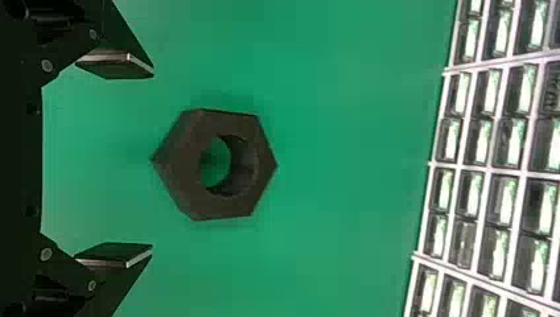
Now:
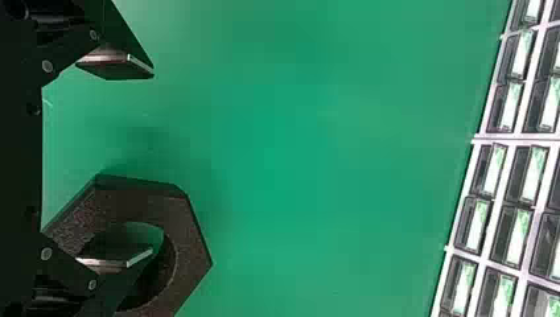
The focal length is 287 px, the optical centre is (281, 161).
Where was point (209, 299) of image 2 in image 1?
[265, 205]
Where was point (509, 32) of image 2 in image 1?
out of view
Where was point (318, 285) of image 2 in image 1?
[339, 195]
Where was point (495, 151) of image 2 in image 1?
[462, 78]
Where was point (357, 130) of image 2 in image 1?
[355, 68]
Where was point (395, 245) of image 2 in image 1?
[391, 161]
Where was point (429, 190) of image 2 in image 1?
[413, 116]
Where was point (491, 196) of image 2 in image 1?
[461, 115]
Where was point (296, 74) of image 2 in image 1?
[307, 25]
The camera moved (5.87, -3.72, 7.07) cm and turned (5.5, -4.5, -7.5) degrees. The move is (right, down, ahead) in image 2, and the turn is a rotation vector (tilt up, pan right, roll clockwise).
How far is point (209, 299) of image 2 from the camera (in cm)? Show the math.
Same point in image 1: (265, 205)
Lens distortion: small
Corrected for the turn = (265, 205) rotated by (-5.5, 4.5, 7.5) degrees = (280, 232)
Disparity in x = 280 − 209 = 71 px
Pixels from centre = 280 − 281 = -1 px
Depth = (focal length × move right − pixels from centre × move ahead) ÷ disparity = (287 × 5.87 − (-1) × 7.07) ÷ 71 = (1684.69 − (-7.07)) ÷ 71 = 1691.76 ÷ 71 = 23.8 cm
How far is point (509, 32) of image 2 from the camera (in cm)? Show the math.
Same point in image 1: out of view, so can't triangulate
Depth ≈ 42.2 cm
